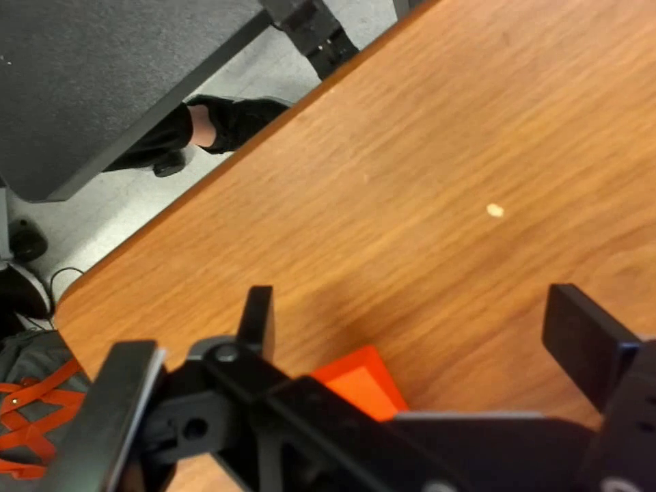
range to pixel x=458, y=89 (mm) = 177
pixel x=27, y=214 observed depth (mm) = 1224
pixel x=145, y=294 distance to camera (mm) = 216
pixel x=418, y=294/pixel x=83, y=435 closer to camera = pixel x=83, y=435
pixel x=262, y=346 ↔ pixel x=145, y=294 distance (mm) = 112
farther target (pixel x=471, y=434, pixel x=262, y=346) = pixel x=262, y=346
